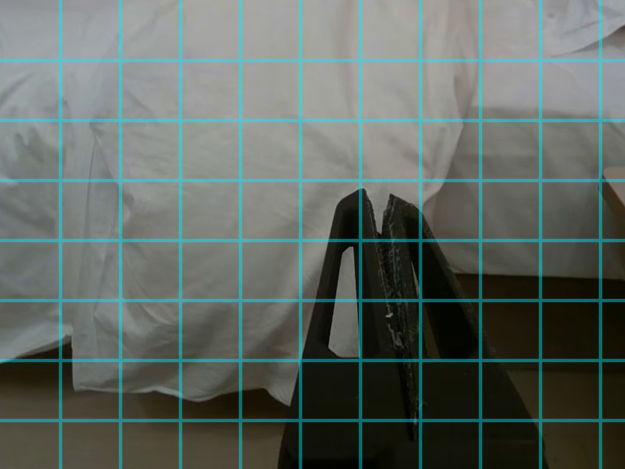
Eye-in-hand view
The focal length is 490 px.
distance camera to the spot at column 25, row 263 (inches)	26.4
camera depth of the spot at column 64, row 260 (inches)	24.8
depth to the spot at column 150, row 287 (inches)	21.2
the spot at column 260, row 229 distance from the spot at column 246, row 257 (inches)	1.4
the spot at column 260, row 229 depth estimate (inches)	19.7
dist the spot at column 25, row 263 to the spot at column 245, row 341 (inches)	13.2
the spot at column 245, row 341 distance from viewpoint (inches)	22.0
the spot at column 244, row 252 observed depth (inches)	20.0
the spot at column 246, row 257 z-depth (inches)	20.0
